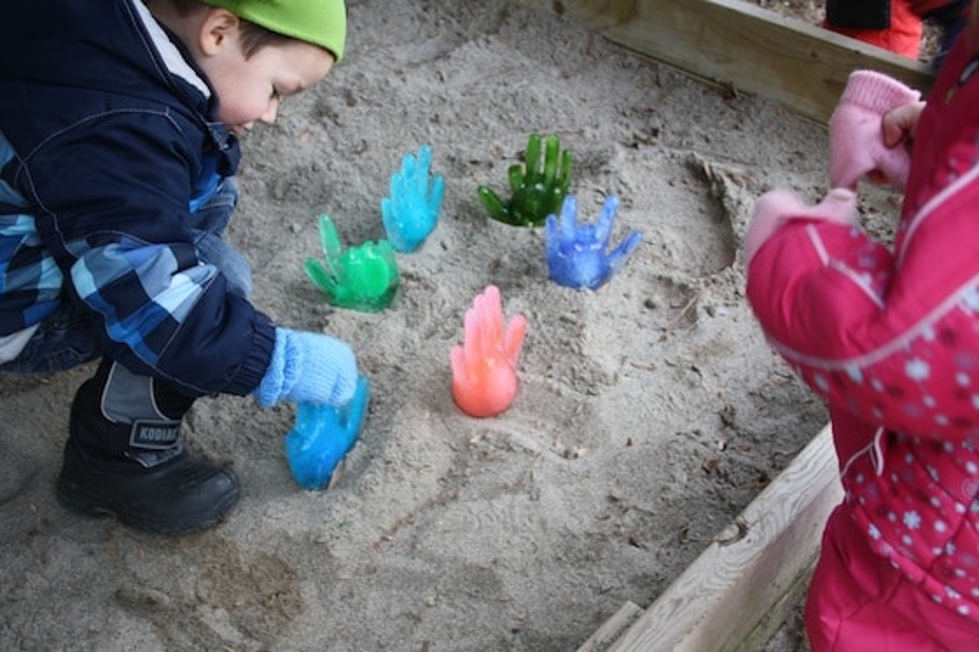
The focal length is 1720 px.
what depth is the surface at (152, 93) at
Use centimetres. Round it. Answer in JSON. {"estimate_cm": 173}
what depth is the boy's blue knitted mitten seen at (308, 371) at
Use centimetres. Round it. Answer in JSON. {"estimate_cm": 187}
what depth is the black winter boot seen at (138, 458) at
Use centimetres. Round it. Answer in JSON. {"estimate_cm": 196}
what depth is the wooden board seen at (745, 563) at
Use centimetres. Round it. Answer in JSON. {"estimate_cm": 176}
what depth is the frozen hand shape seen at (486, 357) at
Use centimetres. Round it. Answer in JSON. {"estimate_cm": 200}
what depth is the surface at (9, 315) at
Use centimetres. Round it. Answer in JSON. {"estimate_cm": 181}
